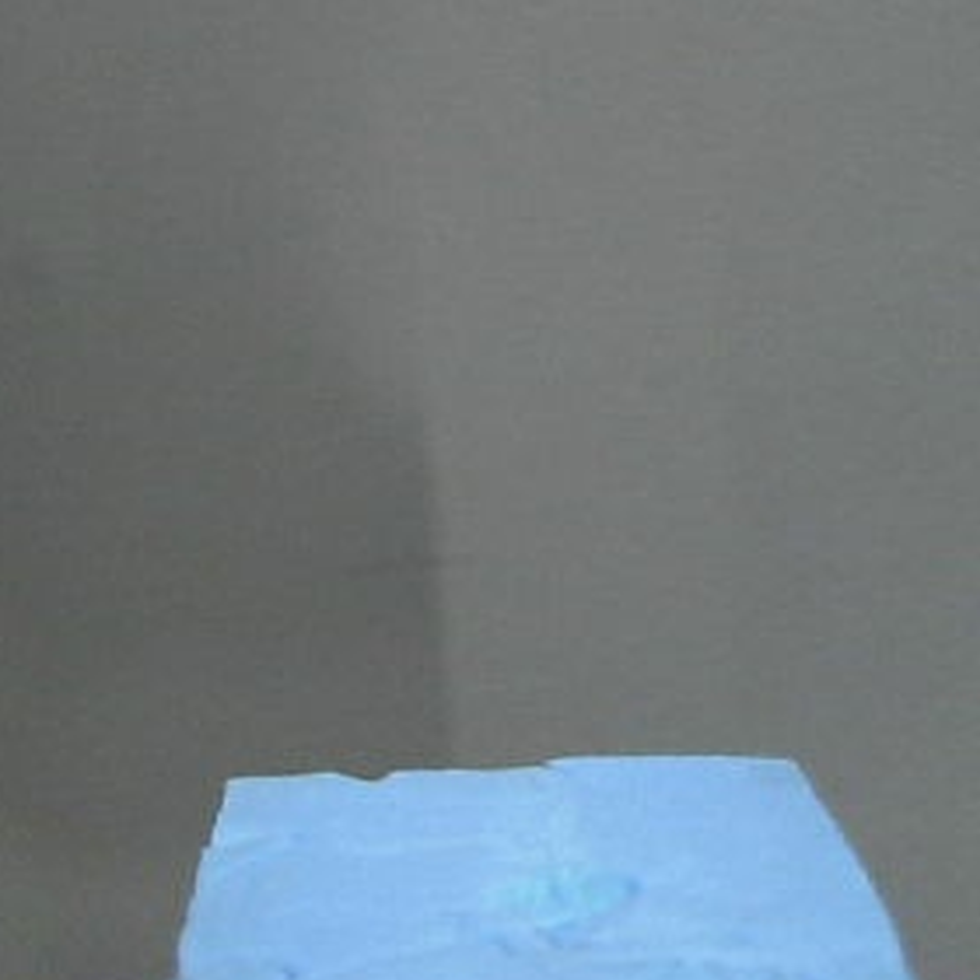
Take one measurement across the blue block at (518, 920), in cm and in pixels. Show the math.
Physical span: about 6.4 cm
Opposite edges: (190, 920), (887, 920)
Apparent span = 887 - 190 = 697 px
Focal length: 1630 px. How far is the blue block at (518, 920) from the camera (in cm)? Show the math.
Distance = focal length * physical span / apparent span = 1630 * 6.4 / 697 = 15.0 cm
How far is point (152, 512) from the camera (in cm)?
25.6
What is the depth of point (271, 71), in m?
0.260
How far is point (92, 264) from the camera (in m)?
0.258
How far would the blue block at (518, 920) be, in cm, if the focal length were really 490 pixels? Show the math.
Distance = focal length * physical span / apparent span = 490 * 6.4 / 697 = 4.5 cm
